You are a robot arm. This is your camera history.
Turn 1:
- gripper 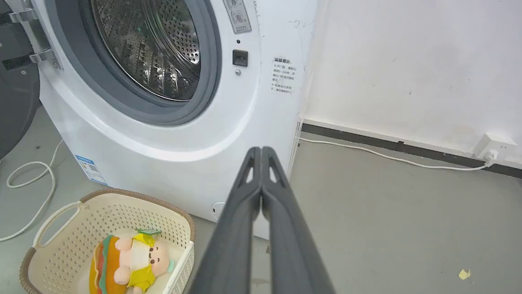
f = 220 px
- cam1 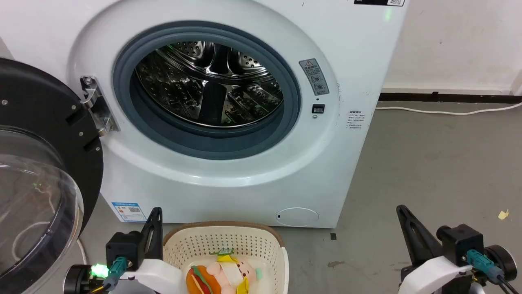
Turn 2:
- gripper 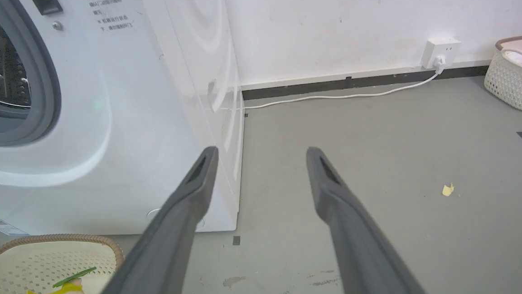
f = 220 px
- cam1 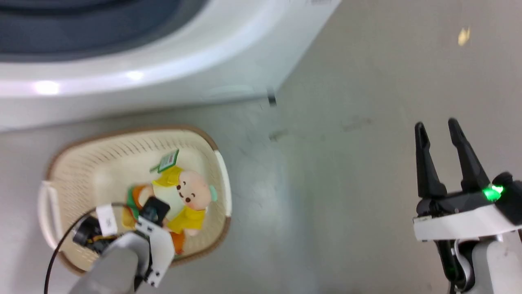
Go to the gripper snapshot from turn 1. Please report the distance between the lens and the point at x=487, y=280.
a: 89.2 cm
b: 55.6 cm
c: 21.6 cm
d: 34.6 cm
b
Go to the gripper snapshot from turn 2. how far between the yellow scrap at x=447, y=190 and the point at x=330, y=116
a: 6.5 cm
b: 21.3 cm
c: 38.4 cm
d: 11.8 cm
c
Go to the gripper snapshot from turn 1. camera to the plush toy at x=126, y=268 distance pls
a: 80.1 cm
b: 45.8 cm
b
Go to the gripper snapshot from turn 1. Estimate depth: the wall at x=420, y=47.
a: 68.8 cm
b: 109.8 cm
a
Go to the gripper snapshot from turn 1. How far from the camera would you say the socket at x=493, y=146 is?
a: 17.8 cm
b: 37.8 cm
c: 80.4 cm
c
